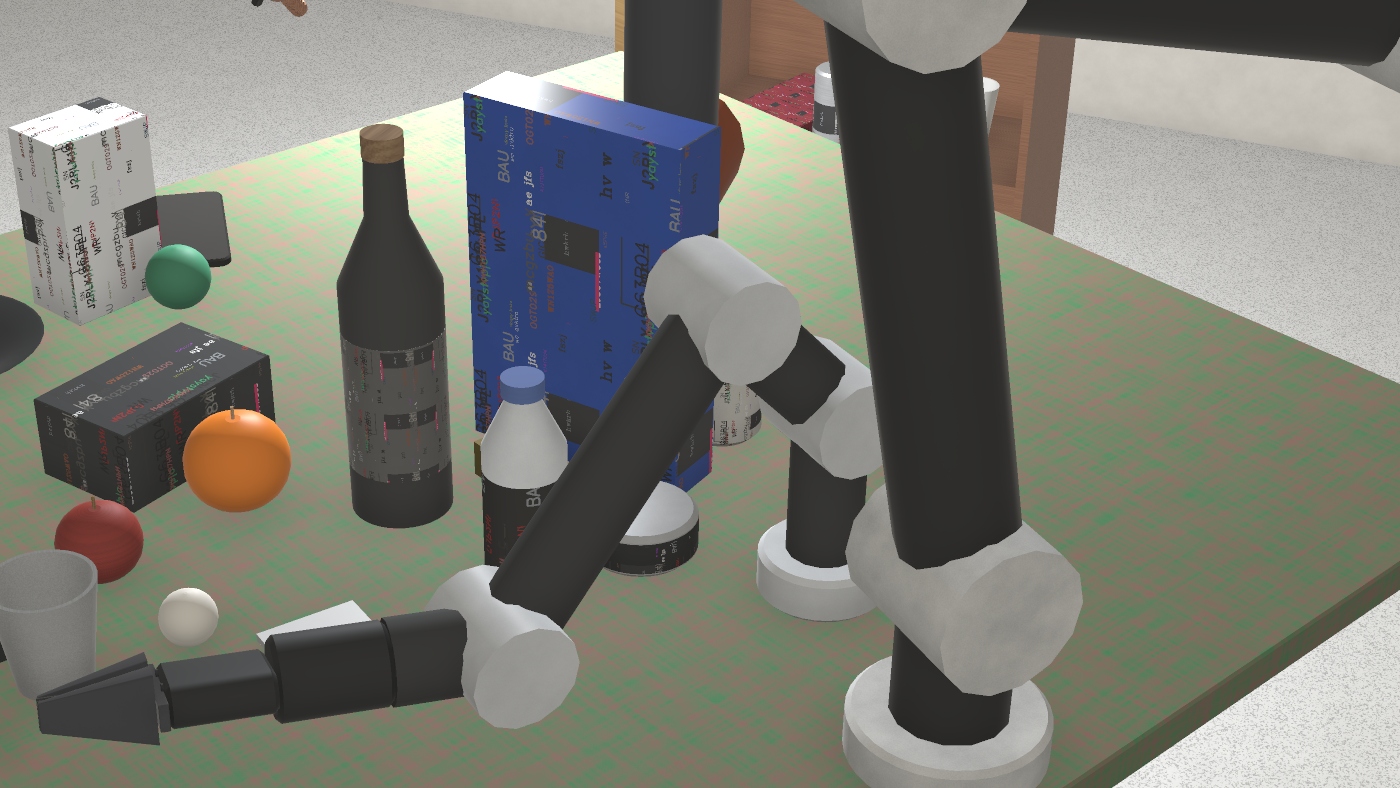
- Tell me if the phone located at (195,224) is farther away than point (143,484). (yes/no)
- Yes
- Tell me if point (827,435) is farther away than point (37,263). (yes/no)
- No
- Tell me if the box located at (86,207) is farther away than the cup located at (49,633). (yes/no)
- Yes
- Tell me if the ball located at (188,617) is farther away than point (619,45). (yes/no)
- No
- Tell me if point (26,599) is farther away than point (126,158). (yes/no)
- No
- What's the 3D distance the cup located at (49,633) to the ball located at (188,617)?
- 0.10 meters
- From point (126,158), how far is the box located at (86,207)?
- 0.06 meters
